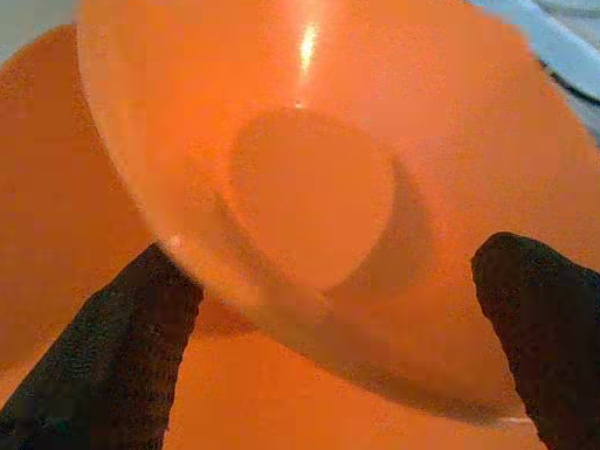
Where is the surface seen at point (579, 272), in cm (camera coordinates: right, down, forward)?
(4.7, 0.8, 8.0)

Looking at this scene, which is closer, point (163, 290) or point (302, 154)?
point (163, 290)

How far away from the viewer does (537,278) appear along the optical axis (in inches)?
3.33

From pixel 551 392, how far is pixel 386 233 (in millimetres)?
96

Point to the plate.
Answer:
[4, 217]

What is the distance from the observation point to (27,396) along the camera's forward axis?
5.9cm

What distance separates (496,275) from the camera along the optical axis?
9.7 centimetres

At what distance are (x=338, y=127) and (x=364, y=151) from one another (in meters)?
0.013

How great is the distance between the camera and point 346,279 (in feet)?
0.482

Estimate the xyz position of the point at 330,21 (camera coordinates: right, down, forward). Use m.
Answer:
(0.010, -0.070, 0.165)

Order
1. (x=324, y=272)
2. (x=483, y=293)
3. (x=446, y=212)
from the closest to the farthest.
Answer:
1. (x=483, y=293)
2. (x=324, y=272)
3. (x=446, y=212)

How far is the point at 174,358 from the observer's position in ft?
0.268

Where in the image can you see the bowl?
[308, 184]

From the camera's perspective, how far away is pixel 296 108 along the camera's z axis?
16.5cm

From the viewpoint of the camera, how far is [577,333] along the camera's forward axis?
73 mm

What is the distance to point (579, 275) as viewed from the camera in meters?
0.080

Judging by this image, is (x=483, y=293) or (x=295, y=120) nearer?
(x=483, y=293)
